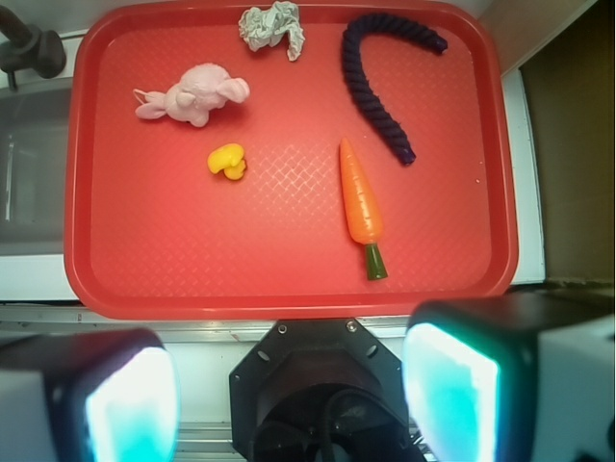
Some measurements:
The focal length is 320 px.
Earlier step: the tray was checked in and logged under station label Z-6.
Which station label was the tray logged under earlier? The tray was logged under station label Z-6.
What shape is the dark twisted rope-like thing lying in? A hook, like a cane.
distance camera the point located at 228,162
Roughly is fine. 260 mm
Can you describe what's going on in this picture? A red tray sits beside a grey sink and holds a pale pink plush toy, a small yellow object, a crumpled pale wad, a dark rope-like item and an orange carrot. The robot's gripper is visible along the bottom edge, with a bright cyan glow on its fingers.
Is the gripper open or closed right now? It's open.
